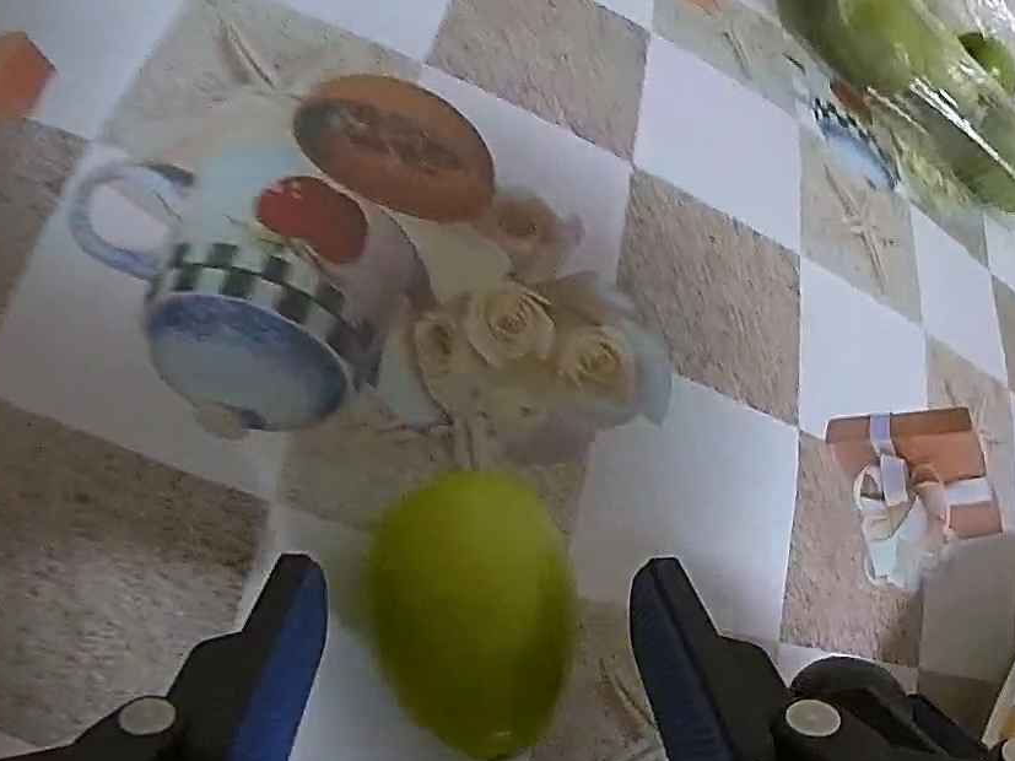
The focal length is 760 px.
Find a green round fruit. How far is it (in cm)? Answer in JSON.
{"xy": [468, 559], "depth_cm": 13.4}
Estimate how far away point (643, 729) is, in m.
0.16
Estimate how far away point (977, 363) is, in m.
0.26
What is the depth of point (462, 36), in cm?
20.3
